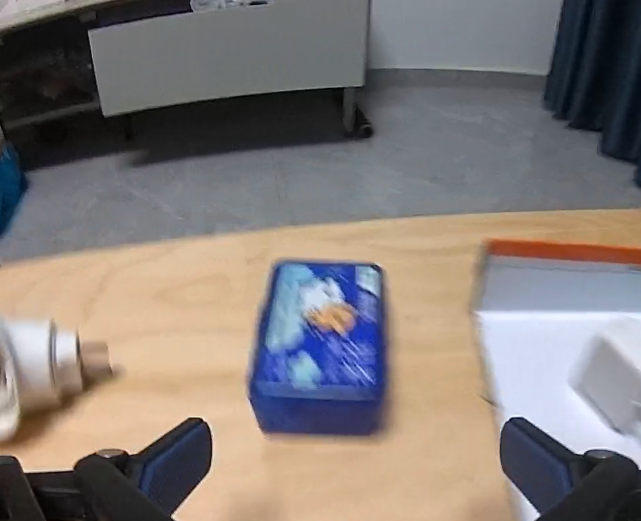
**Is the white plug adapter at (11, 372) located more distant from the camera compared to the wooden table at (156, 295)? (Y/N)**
N

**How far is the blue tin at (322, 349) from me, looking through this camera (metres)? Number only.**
0.216

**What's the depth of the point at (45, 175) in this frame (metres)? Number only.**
1.193

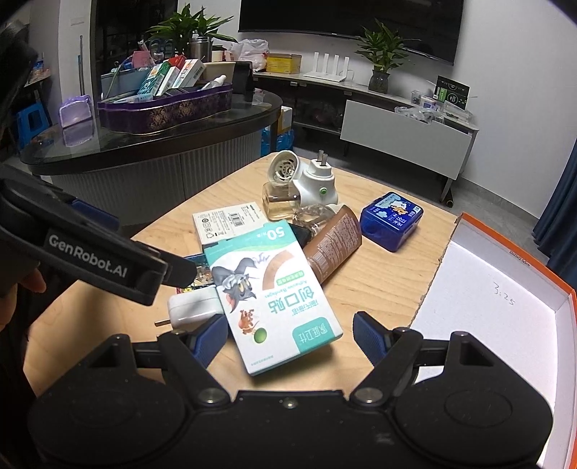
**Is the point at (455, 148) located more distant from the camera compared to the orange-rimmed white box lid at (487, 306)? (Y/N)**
Y

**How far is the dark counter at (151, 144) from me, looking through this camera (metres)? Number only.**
0.365

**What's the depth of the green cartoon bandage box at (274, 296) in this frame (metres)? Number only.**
0.182

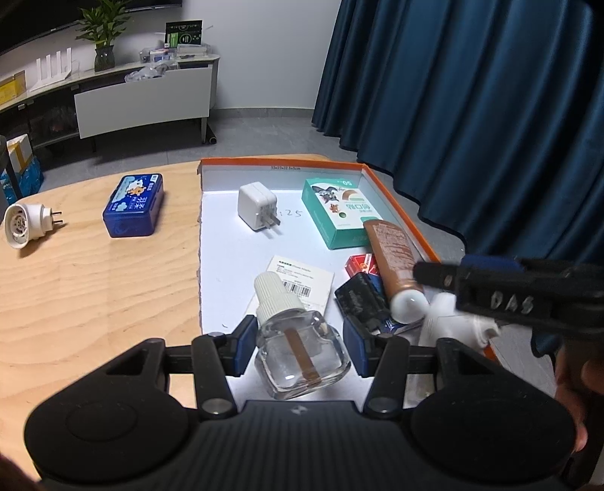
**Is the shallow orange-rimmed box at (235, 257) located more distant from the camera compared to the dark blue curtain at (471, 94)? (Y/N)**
N

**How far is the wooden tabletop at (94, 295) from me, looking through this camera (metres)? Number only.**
0.212

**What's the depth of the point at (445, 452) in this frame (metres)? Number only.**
0.040

